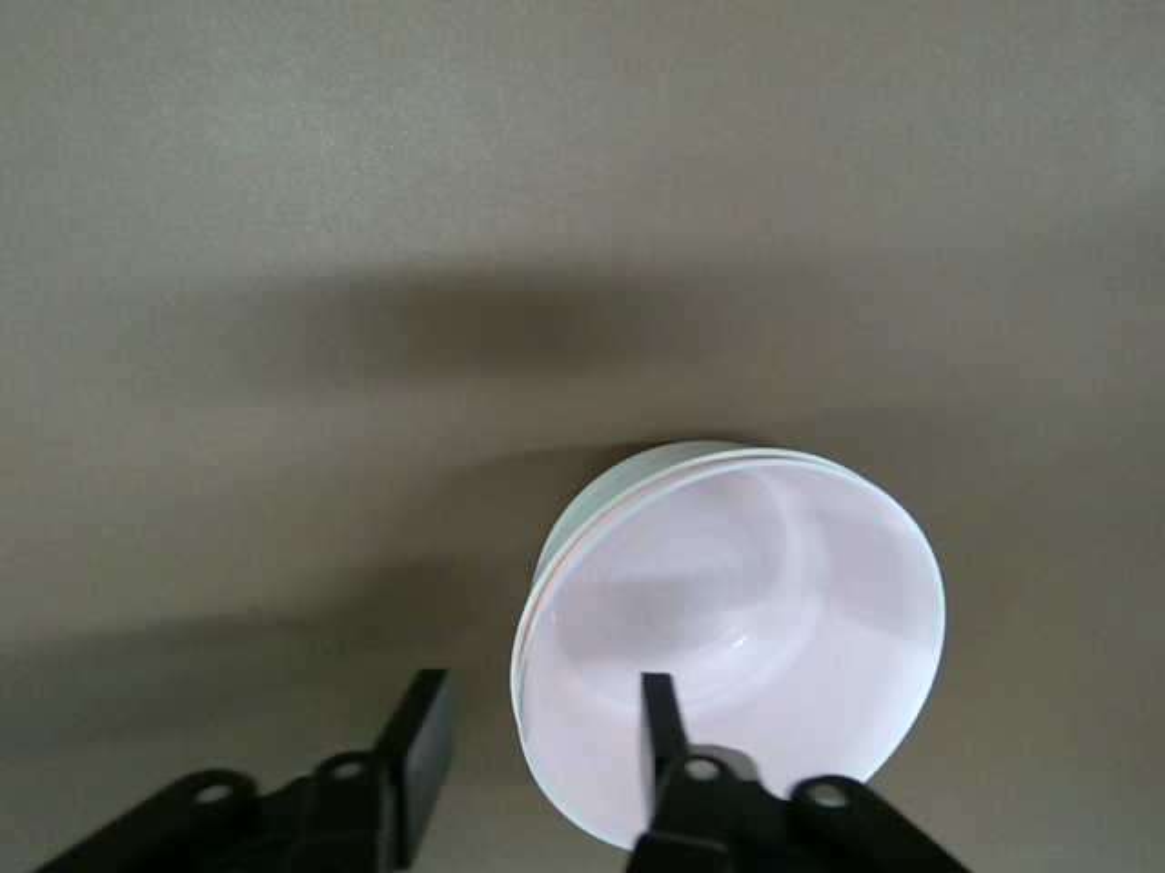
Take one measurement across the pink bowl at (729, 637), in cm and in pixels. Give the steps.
Physical span ≈ 12.5 cm
Edges: (512, 694), (937, 572)
Apparent span = √((937 - 512)² + (694 - 572)²) = 442 px
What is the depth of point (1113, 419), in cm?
25.0
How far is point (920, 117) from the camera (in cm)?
20.5
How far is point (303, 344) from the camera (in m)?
0.190
